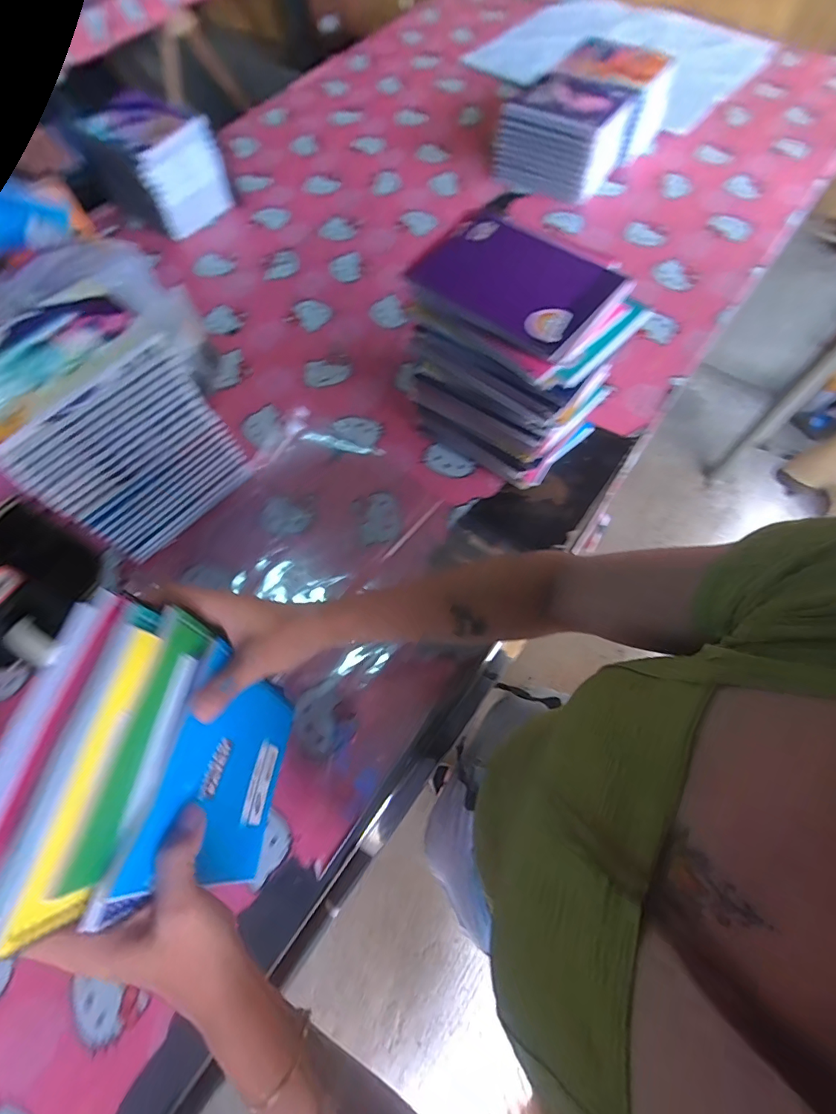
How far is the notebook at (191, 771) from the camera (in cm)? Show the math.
Edge pixels: (279, 689), (80, 932)
Real size ~ 24.4 cm
Size in the image = sqrt((279 - 80)**2 + (932 - 689)**2) = 314 px
Focal length ~ 460 px
Depth = focal length * real size / size in the image = 460 * 24.4 / 314 = 35.7 cm
